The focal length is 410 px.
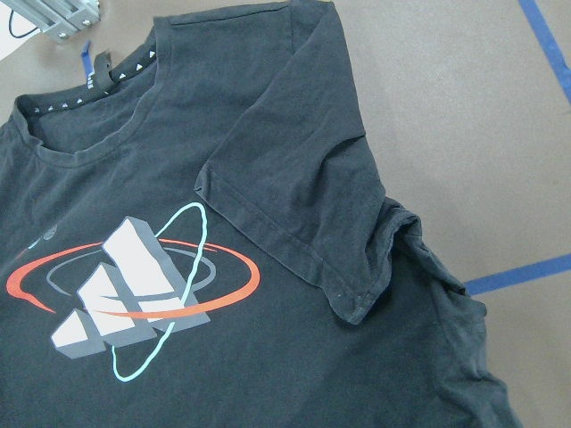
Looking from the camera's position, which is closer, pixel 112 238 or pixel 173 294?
pixel 173 294

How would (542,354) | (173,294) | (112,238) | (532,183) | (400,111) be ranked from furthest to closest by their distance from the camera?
(112,238), (173,294), (400,111), (532,183), (542,354)

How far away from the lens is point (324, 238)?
0.31 m

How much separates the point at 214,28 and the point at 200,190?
161mm

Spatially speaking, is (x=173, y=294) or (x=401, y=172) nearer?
(x=401, y=172)

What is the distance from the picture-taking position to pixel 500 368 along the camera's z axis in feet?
0.88

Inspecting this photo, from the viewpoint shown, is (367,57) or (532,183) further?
(367,57)

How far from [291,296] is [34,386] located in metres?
0.26

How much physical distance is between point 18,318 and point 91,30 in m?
0.31

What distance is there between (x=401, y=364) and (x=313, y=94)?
0.21 meters

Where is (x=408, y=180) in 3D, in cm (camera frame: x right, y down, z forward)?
(9.2, -2.4, 31.1)

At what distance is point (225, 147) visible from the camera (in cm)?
36.0

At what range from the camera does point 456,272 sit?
287 millimetres

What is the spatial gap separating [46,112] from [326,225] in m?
0.35

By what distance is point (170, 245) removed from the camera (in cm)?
36.5

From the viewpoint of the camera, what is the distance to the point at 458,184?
11.75 inches

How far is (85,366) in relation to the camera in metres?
0.37

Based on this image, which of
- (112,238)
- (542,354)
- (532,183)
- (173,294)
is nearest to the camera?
(542,354)

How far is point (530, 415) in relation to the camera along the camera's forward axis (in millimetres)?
257

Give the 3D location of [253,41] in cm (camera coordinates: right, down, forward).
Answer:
(-3.0, -15.8, 38.1)

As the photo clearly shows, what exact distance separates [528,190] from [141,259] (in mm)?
315

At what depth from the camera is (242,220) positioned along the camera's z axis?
0.34 metres

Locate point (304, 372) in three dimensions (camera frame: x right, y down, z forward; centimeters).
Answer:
(1.3, 11.7, 30.3)
